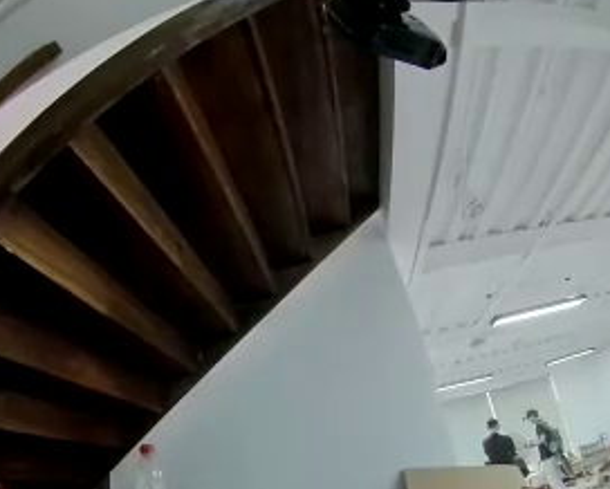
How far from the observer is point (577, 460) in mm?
3854

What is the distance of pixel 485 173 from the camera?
205.9 centimetres

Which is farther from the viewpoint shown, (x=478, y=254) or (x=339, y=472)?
(x=478, y=254)

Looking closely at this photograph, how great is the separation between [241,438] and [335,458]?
45.7cm

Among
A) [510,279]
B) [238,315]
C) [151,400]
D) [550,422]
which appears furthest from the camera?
[550,422]

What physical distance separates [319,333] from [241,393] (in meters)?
0.493

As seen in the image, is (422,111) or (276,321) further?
(276,321)

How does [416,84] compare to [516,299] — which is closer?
[416,84]

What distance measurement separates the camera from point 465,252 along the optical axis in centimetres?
258.1

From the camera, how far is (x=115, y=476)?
137.2cm

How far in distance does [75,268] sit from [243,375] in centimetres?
95.9

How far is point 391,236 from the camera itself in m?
1.984

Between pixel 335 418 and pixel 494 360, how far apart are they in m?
3.952

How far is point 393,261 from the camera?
1887 mm

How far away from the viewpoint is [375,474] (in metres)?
1.237

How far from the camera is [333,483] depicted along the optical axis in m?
1.224

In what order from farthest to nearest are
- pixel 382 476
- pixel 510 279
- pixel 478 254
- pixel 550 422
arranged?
pixel 550 422 > pixel 510 279 > pixel 478 254 > pixel 382 476

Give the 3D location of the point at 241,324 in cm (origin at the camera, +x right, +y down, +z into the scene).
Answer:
(-31.9, 38.7, 163.7)

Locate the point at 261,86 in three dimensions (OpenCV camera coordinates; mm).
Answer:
(-123, -480, 1041)

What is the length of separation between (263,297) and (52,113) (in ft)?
3.988

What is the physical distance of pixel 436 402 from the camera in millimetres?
1425

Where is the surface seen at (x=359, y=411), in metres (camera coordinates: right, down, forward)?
(0.267, 0.750, 1.411)

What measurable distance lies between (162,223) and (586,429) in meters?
6.217
